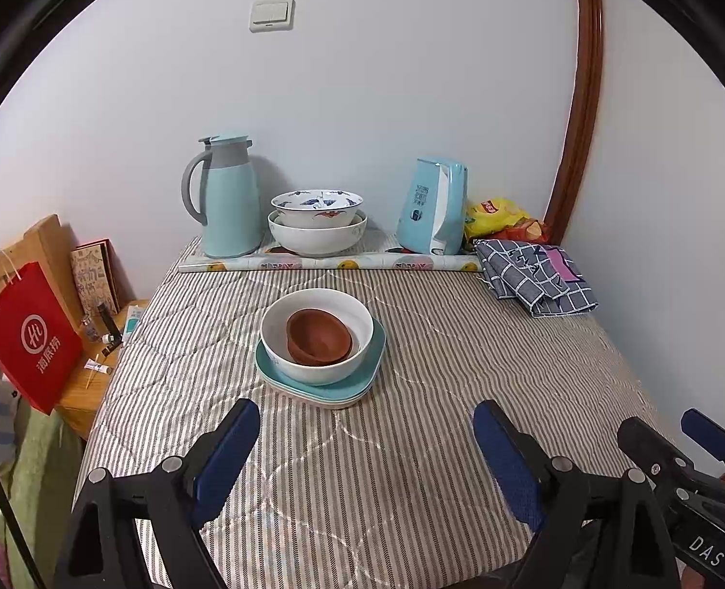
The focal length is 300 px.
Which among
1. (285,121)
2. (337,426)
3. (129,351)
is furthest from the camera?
(285,121)

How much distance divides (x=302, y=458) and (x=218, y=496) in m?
0.215

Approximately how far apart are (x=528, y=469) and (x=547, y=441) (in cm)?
30.8

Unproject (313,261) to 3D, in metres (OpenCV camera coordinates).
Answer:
(-0.089, -0.060, 0.528)

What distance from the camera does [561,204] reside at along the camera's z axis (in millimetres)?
699

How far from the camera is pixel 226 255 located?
54.3cm

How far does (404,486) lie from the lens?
24.1 centimetres

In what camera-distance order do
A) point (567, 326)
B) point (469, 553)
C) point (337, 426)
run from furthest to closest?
point (567, 326)
point (337, 426)
point (469, 553)

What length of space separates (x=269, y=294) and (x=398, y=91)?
19.99 inches

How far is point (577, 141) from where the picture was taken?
1.912 ft

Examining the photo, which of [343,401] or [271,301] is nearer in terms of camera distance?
[343,401]

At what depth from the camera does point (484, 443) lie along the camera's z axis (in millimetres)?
96

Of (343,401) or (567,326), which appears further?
(567,326)

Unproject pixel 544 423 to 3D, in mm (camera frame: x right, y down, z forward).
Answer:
(234, 160, 301)

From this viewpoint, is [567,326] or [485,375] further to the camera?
[567,326]

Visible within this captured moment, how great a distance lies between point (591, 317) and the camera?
1.706 ft

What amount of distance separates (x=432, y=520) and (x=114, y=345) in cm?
76.1

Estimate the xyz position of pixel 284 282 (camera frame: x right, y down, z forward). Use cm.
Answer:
(-13.3, -2.1, 49.8)

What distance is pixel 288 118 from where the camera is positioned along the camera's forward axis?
1.780ft

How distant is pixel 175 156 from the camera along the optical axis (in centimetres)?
52.8

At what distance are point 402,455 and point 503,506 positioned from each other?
0.125 meters

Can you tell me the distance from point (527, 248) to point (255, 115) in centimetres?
64.6

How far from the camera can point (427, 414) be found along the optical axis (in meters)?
0.312
